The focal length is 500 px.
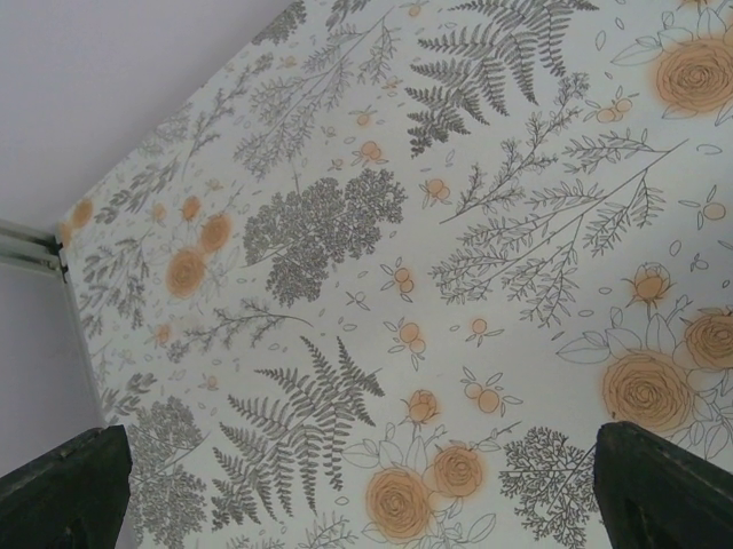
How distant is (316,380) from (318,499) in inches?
2.86

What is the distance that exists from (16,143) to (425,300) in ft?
1.227

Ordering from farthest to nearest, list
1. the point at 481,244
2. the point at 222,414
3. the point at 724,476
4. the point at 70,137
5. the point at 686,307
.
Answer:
the point at 70,137, the point at 222,414, the point at 481,244, the point at 686,307, the point at 724,476

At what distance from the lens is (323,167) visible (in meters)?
0.361

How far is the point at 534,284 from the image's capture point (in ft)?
0.925

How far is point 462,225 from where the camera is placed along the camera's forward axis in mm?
307

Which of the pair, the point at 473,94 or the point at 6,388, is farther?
the point at 6,388

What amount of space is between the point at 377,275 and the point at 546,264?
104 mm

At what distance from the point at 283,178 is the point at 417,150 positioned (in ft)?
0.348

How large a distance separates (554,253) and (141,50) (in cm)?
35.4

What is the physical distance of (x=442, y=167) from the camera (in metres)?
0.322

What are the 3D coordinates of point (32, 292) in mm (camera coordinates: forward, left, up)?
(474, 329, -17)

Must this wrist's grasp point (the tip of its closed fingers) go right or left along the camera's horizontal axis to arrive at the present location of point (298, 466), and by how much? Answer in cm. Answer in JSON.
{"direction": "left", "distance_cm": 4.3}

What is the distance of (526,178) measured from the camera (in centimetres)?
29.7

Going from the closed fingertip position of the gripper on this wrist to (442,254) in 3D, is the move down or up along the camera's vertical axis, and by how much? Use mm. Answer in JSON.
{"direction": "up", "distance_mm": 47}

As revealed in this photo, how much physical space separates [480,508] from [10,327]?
0.422 meters

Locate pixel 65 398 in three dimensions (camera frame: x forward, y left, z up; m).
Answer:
(0.433, 0.270, -0.111)

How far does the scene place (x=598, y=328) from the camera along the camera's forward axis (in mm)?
264

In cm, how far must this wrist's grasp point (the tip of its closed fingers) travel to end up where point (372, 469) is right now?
21.8

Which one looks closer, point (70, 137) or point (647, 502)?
point (647, 502)

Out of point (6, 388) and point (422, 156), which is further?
point (6, 388)

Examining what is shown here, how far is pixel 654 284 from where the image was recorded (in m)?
0.258

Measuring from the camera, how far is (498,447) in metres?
0.271

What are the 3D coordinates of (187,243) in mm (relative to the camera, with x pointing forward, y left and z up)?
(401, 147, 26)

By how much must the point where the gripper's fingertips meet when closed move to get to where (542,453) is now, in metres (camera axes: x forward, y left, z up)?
(0.166, -0.093, -0.060)

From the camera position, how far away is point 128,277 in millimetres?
422

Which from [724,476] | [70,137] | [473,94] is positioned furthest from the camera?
[70,137]
